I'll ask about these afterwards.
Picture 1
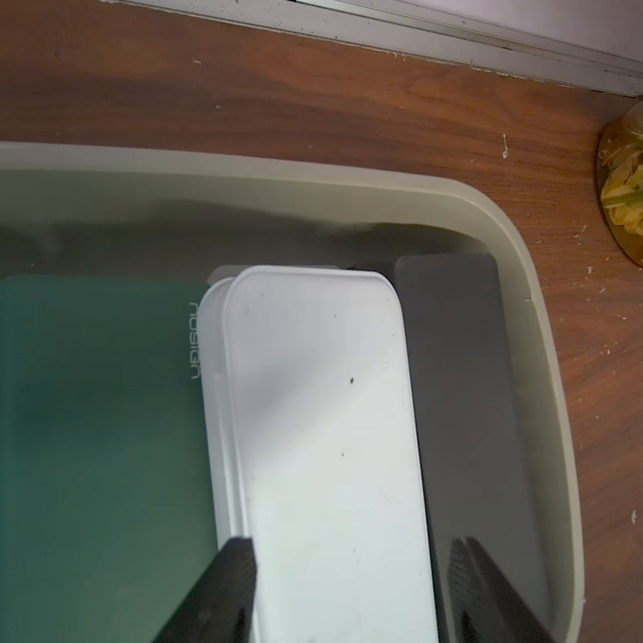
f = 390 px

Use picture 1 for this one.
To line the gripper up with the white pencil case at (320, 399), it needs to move 1.3 cm left.
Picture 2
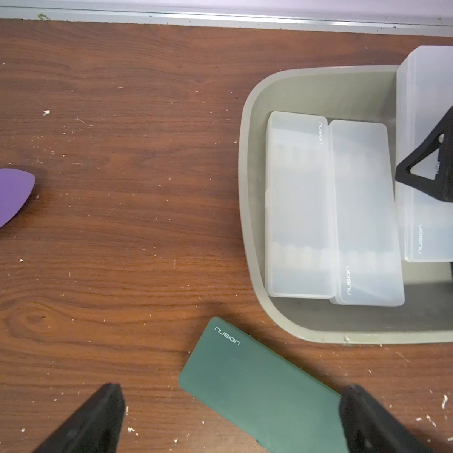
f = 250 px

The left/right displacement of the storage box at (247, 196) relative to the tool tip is 1.6 cm right.
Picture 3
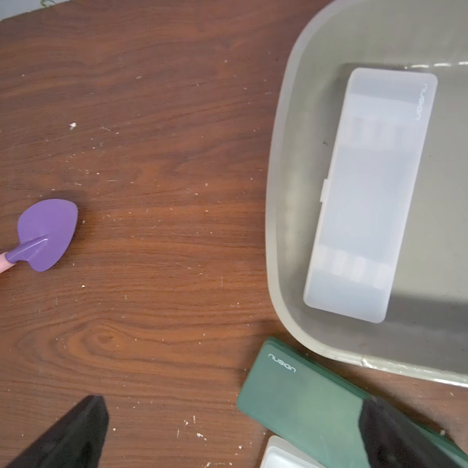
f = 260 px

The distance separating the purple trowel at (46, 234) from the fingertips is 31.3 cm.
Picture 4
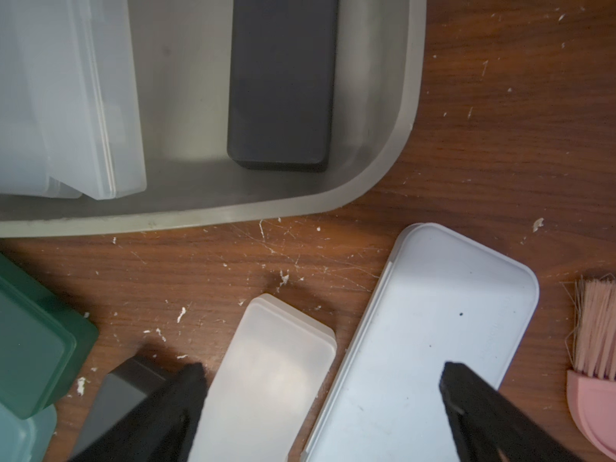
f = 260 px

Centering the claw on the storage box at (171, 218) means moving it 7.5 cm left and 3.2 cm up.
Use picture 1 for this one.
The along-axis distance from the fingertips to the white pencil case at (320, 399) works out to 6.3 cm.
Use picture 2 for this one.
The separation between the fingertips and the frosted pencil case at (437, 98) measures 31.2 cm.
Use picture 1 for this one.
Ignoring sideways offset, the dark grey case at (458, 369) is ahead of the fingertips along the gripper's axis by 10.1 cm.
